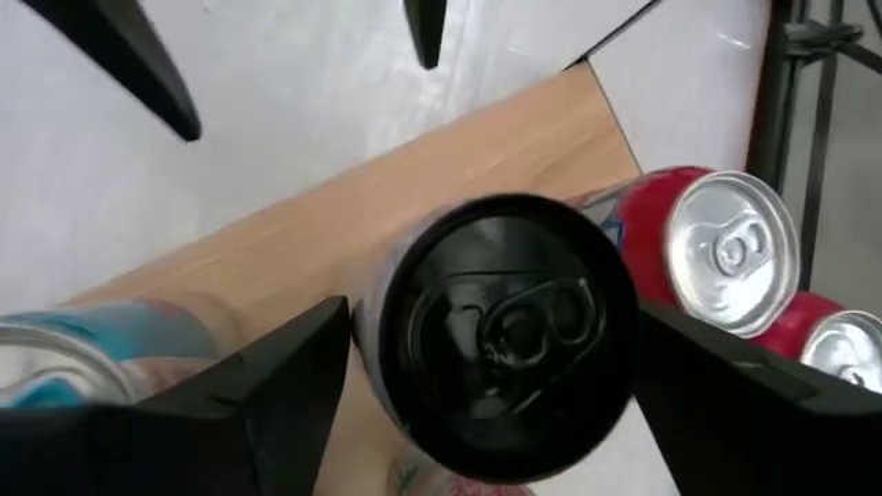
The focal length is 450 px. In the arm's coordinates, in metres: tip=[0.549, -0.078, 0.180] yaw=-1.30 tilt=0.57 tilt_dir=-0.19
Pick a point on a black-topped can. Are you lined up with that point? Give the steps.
Black-topped can: at (503, 331)
Going straight down, the gripper lands at: (483, 324)
Offset right in the image ~ -0.004 m
Offset up in the image ~ -0.001 m
Image right, in the arm's axes = (cos(yaw), sin(yaw)) = (cos(-1.30), sin(-1.30)) = (0.267, -0.964)
Image up, in the arm's axes = (-sin(yaw), cos(yaw)) = (0.964, 0.267)
Move = offset right * image right + offset up * image up = -0.004 * (0.267, -0.964) + (-0.001) * (0.964, 0.267) = (-0.002, 0.004) m
Goal = tip + move = (0.549, -0.078) + (-0.002, 0.004) = (0.547, -0.074) m
Length of the move = sqrt((-0.002)**2 + 0.004**2) = 0.004 m
Lined up (within 0.02 m)? 0.004 < 0.02, so yes
